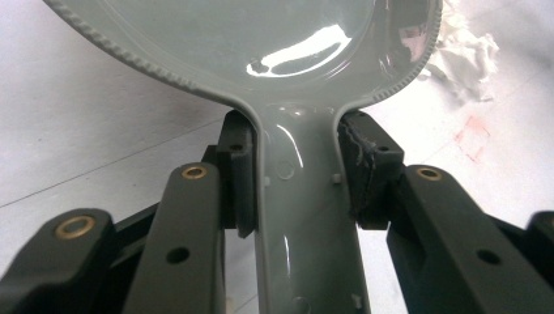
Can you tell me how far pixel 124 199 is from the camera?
0.137 metres

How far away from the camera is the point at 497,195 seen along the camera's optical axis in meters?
0.227

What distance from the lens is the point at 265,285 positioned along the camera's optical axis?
0.079m

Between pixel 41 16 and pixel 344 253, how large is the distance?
19.6 centimetres

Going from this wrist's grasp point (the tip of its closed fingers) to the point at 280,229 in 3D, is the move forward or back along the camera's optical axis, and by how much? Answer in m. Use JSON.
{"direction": "back", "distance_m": 0.023}

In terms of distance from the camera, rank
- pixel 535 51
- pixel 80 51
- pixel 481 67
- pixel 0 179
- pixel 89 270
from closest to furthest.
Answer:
pixel 89 270 → pixel 0 179 → pixel 80 51 → pixel 481 67 → pixel 535 51

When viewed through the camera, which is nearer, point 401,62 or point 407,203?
point 407,203

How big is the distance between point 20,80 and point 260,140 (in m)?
0.135

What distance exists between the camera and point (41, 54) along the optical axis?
0.485ft

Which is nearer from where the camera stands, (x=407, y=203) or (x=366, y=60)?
(x=407, y=203)

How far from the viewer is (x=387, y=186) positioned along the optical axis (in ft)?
0.269

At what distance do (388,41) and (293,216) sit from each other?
10.2 centimetres

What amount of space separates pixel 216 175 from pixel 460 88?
0.901 ft

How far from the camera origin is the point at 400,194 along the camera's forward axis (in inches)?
3.11

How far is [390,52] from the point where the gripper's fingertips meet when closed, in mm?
71

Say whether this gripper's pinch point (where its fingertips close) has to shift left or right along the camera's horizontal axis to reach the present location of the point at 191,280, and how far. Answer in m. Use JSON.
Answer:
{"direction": "left", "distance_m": 0.020}

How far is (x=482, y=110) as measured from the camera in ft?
0.862

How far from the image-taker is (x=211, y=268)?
51 mm

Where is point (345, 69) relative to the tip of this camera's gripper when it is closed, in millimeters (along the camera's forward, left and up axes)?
(23, -27, 35)

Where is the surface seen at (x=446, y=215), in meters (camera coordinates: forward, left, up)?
(0.064, -0.038, -0.013)

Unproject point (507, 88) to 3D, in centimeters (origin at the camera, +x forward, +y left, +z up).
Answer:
(29.1, -23.9, 7.1)

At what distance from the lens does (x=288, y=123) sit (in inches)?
3.92

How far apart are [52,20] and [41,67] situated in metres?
0.031

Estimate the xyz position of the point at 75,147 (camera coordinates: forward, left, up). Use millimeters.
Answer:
(138, 99, 5)

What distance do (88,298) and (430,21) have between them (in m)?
0.167

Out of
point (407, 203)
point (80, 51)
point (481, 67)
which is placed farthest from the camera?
point (481, 67)

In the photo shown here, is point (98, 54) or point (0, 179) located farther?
point (98, 54)
